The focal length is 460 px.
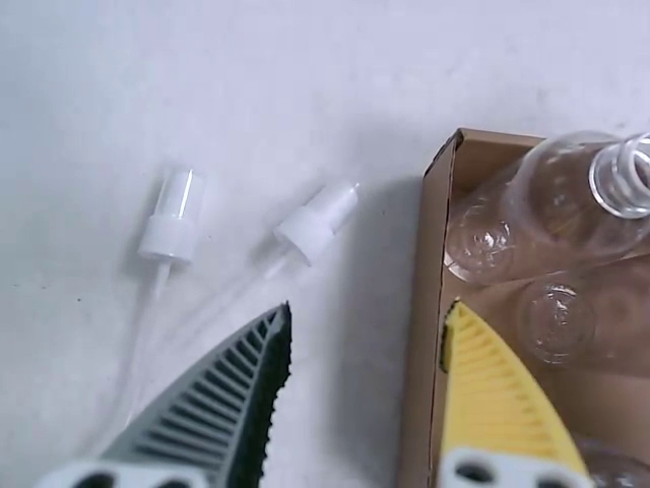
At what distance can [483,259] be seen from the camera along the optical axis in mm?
204

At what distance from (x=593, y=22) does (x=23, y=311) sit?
1.111ft

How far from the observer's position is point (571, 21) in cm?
26.7

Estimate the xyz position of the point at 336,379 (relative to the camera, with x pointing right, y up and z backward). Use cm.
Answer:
(0.5, -6.1, -20.9)

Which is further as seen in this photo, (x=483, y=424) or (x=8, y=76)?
(x=8, y=76)

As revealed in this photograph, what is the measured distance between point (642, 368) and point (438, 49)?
0.634 feet

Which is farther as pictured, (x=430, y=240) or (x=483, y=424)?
(x=430, y=240)

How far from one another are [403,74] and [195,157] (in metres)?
0.119

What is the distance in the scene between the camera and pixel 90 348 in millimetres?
202

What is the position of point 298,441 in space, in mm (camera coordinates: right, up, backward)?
(-12, -86, -201)

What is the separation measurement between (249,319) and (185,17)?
164 mm

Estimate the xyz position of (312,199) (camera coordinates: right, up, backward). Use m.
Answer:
(-0.006, 0.022, -0.218)

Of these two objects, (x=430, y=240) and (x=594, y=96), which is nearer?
(x=430, y=240)

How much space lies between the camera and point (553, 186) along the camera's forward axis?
0.139 m

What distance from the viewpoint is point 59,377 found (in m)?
0.199

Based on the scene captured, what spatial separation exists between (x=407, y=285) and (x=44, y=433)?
0.172 m

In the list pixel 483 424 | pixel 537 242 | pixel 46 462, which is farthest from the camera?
pixel 46 462

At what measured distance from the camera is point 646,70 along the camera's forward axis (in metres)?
0.265

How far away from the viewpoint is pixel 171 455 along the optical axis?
0.256 ft

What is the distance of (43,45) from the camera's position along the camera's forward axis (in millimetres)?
235

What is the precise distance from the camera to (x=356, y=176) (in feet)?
0.761

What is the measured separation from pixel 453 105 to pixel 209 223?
14.3 cm

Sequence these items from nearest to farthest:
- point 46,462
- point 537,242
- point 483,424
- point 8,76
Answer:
point 483,424
point 537,242
point 46,462
point 8,76
